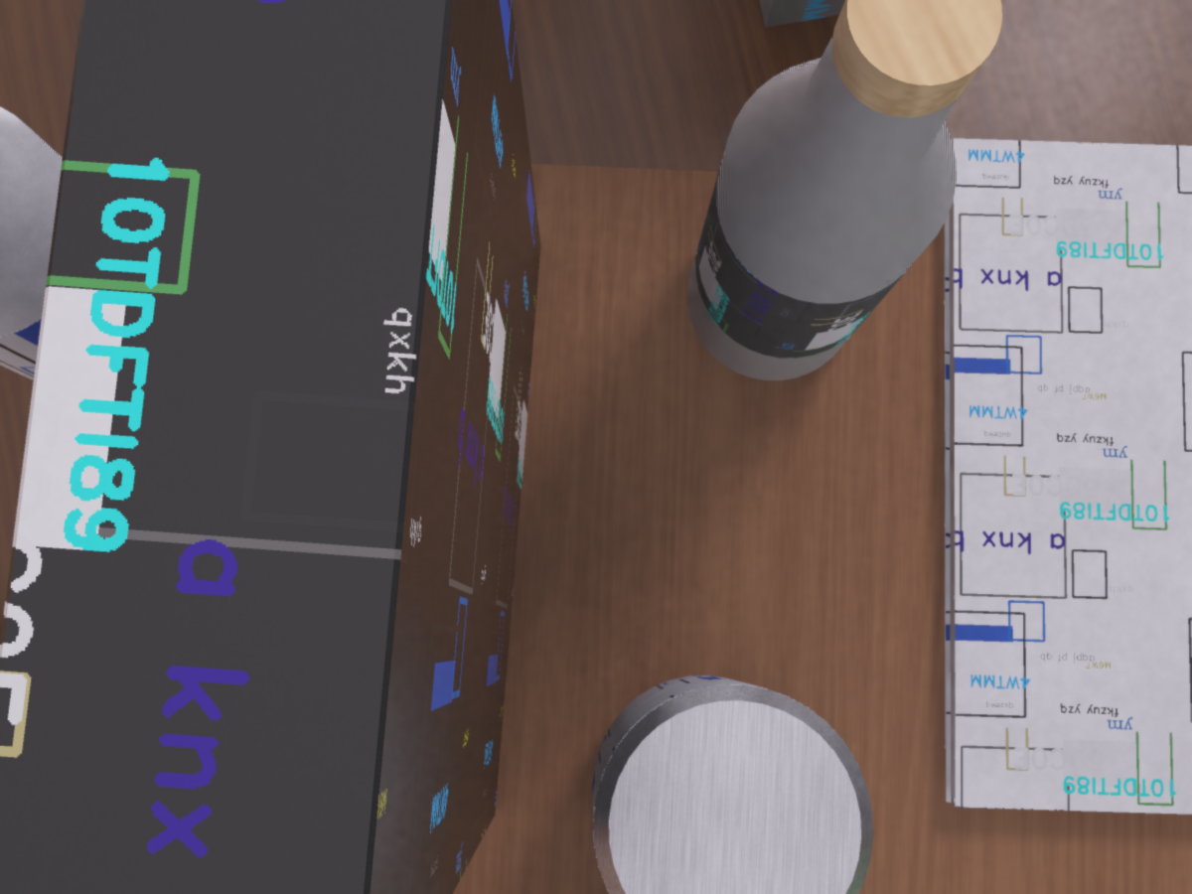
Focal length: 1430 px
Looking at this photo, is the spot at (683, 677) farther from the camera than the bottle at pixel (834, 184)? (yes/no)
Yes.
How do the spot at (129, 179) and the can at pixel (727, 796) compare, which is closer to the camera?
spot at (129, 179)
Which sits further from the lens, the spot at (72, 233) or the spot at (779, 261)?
spot at (779, 261)
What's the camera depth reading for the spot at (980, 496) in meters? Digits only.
0.482
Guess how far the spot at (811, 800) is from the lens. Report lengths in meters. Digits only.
0.373
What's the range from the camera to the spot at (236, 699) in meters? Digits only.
0.196
